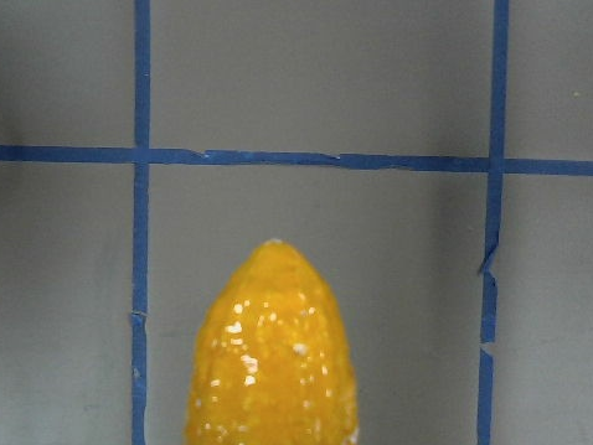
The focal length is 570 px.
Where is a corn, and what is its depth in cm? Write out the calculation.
Pixel: (272, 427)
Opposite edges: (187, 412), (356, 412)
Apparent size = 356 - 187 = 169 px
True size ≈ 3.9 cm
Distance from the camera = focal length · true size / apparent size = 570 · 3.9 / 169 = 13.2 cm
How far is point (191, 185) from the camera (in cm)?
37.8
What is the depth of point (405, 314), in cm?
38.6
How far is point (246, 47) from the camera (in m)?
0.372
